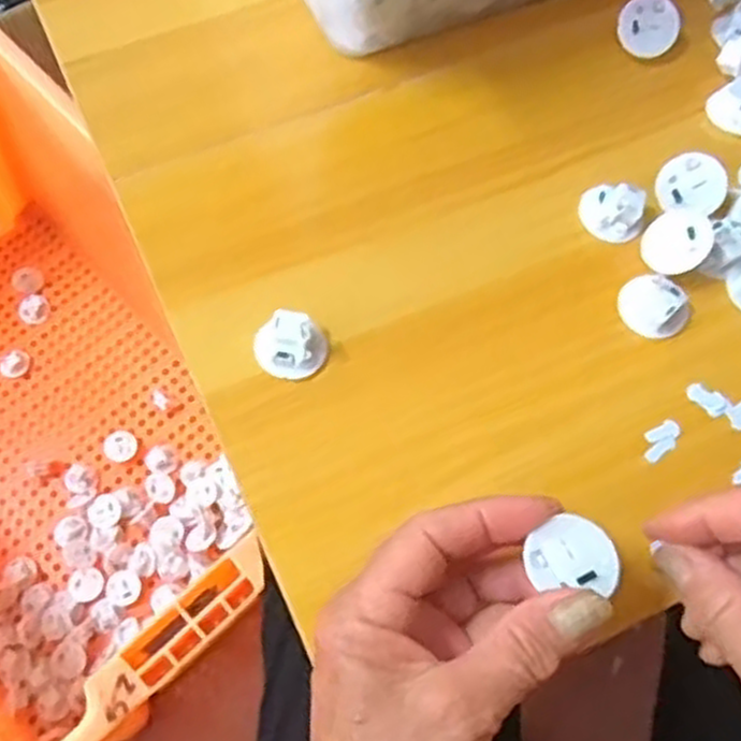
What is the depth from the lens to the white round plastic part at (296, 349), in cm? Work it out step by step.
Edges: (252, 345), (329, 345)
Actual size parallel to the image plane: about 3.5 cm
Size in pixels = 329 - 252 = 77 px
Focal length: about 830 px
Depth = focal length * actual size / size in pixels = 830 * 3.5 / 77 = 37.7 cm
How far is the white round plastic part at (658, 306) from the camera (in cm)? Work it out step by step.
Edges: (616, 308), (690, 308)
Actual size parallel to the image plane: about 3.5 cm
Size in pixels = 690 - 616 = 74 px
Depth = focal length * actual size / size in pixels = 830 * 3.5 / 74 = 39.3 cm
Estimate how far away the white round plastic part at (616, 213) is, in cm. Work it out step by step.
Edges: (577, 213), (645, 213)
Actual size parallel to the image plane: about 3.4 cm
Size in pixels = 645 - 577 = 68 px
Depth = focal length * actual size / size in pixels = 830 * 3.4 / 68 = 41.5 cm
